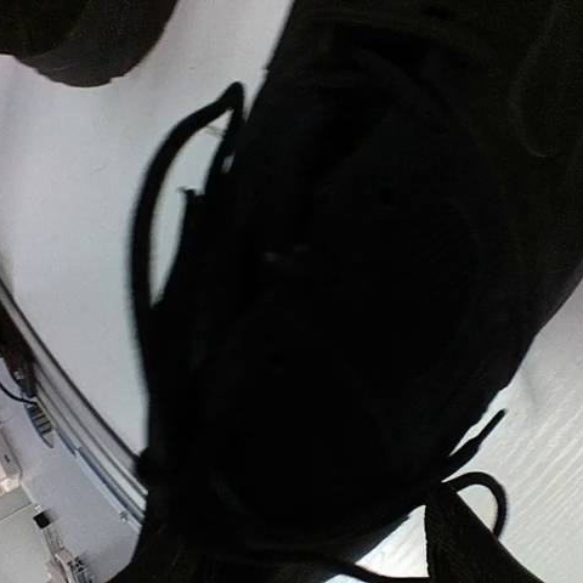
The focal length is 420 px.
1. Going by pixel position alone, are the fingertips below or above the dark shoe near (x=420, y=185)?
Below.
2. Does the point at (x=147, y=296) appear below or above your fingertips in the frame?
Above.
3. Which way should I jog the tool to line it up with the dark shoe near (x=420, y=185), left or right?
Right.
